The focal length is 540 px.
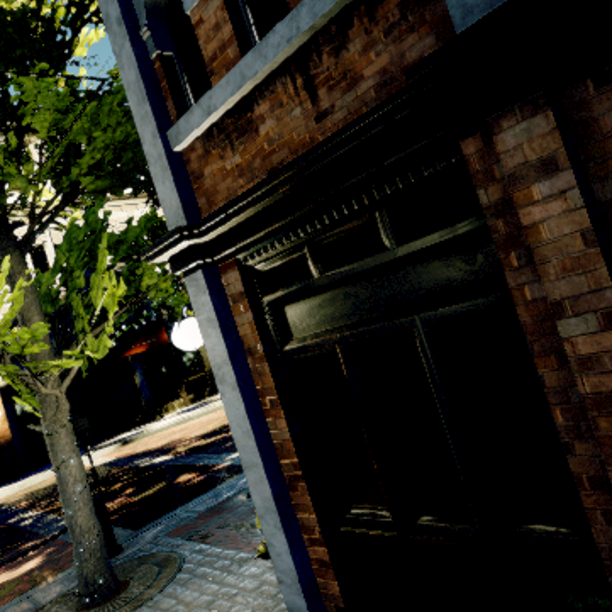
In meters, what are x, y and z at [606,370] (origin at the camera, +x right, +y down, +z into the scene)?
(1.30, 0.27, 2.25)

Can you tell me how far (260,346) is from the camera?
14.3 ft

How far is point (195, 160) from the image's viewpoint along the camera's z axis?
443 cm

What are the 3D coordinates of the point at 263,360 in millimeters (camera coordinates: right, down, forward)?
(-317, 412, 4375)

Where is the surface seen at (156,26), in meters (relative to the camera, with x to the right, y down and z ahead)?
(-1.24, -2.36, 4.52)

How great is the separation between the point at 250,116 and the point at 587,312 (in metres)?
2.64

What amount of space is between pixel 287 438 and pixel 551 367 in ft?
7.71

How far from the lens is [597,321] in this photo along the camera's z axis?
7.31 feet

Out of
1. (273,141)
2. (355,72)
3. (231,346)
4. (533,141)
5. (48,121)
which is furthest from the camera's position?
(48,121)

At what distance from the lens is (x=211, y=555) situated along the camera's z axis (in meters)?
7.04

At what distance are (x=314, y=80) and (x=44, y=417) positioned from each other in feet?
18.0

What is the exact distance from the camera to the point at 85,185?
703 centimetres

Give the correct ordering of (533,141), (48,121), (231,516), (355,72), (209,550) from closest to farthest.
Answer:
(533,141) < (355,72) < (48,121) < (209,550) < (231,516)

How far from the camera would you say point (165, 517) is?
931 cm

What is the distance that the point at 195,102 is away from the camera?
4.55 m

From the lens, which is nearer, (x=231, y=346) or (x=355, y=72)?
(x=355, y=72)

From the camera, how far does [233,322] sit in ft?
14.9

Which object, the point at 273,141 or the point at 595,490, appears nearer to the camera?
the point at 595,490

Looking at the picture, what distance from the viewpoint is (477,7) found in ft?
7.46

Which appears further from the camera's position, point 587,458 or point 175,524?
point 175,524

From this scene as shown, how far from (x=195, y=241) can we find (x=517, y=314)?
256 centimetres

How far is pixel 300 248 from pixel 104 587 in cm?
525

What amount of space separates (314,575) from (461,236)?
10.1 feet
